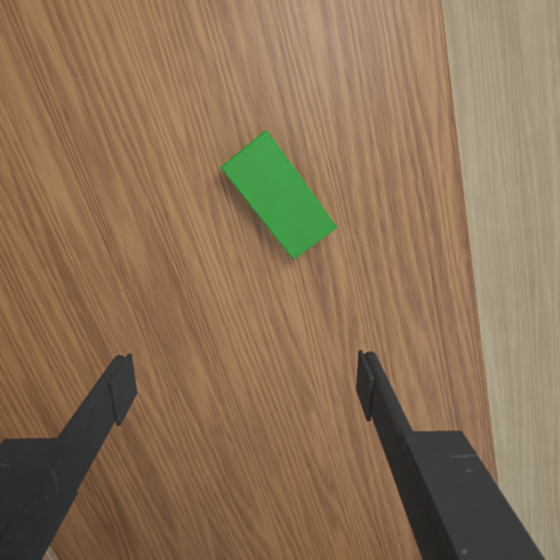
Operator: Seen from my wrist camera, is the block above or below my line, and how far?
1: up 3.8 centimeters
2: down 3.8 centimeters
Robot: 1
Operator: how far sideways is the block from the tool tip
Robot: Right 1.5 centimeters.
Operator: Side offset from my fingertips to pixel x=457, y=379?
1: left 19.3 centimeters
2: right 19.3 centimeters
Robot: 2
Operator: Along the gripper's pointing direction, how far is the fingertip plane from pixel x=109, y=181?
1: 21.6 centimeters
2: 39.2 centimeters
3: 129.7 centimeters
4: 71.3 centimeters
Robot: 1
